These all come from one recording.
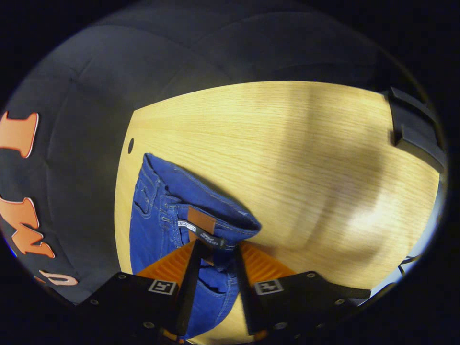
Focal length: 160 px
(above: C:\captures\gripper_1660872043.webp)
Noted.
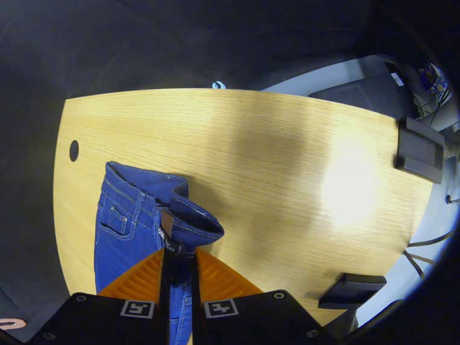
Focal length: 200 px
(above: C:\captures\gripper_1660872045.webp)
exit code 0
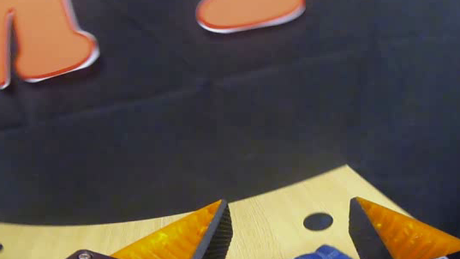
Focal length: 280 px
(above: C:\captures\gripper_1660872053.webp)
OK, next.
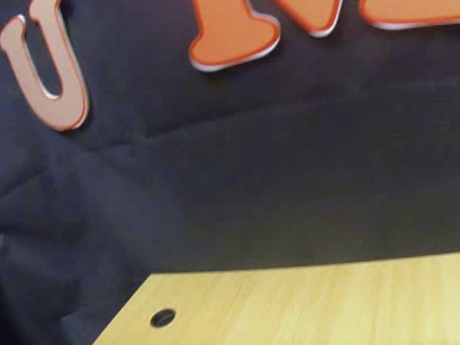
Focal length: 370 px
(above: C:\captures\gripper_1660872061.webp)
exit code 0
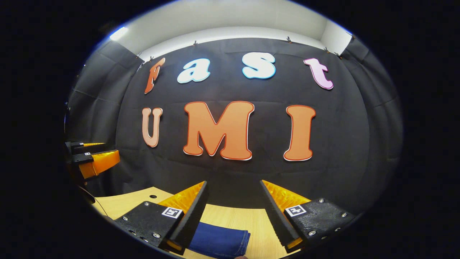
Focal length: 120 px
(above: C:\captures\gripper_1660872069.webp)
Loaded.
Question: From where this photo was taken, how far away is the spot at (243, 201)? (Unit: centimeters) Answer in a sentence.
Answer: Measured from the camera, the spot at (243, 201) is 52.4 cm away.

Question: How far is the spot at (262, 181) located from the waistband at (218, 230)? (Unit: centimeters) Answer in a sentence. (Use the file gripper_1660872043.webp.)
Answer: The spot at (262, 181) and the waistband at (218, 230) are 5.9 cm apart.

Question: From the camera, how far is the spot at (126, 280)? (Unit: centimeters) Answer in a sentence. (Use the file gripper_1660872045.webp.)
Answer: The camera is separated from the spot at (126, 280) by 7.9 cm.

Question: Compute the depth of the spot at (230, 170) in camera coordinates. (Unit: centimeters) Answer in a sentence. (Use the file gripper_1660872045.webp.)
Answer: The z-distance from the camera to the spot at (230, 170) is 19.9 cm.

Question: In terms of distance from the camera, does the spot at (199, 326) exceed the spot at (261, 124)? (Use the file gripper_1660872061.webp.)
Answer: Yep

